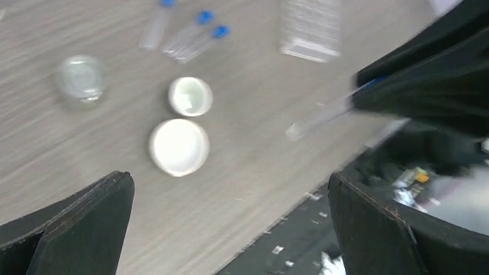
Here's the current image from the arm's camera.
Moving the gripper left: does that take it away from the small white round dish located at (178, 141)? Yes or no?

no

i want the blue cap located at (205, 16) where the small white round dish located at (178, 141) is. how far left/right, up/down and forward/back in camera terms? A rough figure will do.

3 cm left, then 16 cm down, then 4 cm back

